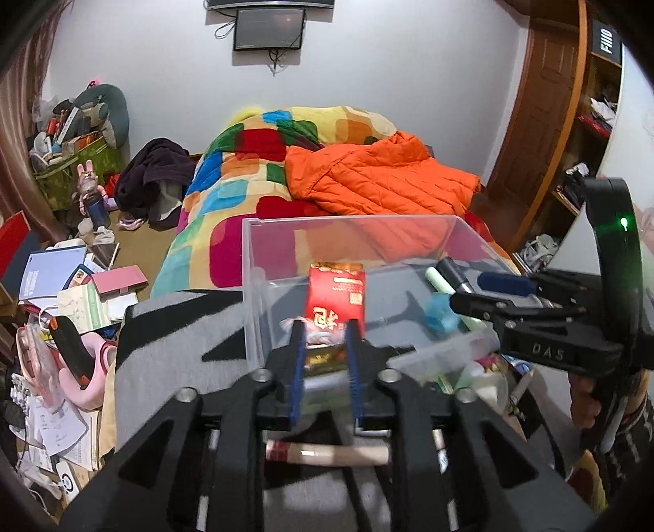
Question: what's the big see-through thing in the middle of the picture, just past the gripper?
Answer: a clear plastic bin

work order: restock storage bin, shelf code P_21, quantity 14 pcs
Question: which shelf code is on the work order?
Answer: the shelf code is P_21.

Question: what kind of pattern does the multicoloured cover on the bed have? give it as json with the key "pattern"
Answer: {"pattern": "patchwork of coloured squares"}

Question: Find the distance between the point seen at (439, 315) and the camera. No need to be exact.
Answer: 225 mm

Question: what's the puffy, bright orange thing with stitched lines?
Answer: a quilted orange cover or jacket

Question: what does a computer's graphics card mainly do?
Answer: it renders the images and video that get shown on the screen.

